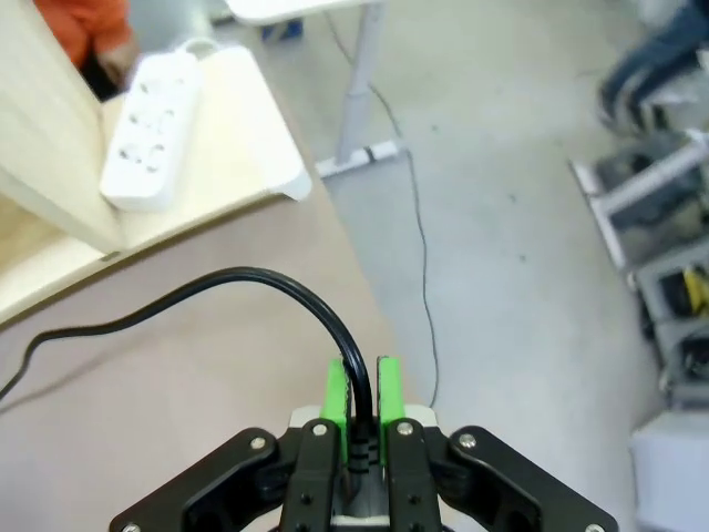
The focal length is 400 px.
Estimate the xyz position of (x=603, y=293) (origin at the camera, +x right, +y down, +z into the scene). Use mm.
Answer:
(1048, 81, 1479)

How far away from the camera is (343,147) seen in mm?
1308

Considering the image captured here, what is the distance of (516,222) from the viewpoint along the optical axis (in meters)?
1.492

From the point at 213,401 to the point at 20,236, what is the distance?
0.912ft

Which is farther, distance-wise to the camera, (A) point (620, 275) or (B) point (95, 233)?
(A) point (620, 275)

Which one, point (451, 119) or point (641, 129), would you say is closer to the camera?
point (451, 119)

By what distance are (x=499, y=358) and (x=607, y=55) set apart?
2.024 meters

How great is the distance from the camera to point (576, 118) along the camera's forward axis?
66.34 inches

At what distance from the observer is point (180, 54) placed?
366 mm

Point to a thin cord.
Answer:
(424, 252)

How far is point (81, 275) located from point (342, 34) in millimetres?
1681

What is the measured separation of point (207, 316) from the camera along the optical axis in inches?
15.72

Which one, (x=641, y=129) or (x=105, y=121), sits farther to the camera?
(x=641, y=129)

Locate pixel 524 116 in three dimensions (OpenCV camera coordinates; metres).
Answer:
(0.771, -0.715, 1.628)

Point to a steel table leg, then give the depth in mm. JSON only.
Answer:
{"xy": [360, 83], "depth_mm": 966}

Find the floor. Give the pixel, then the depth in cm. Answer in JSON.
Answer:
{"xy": [499, 166], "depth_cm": 153.8}

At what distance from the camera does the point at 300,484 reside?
3.08 inches

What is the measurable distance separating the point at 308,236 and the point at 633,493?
188.2cm

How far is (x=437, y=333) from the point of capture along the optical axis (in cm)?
135.6

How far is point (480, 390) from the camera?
4.373 ft
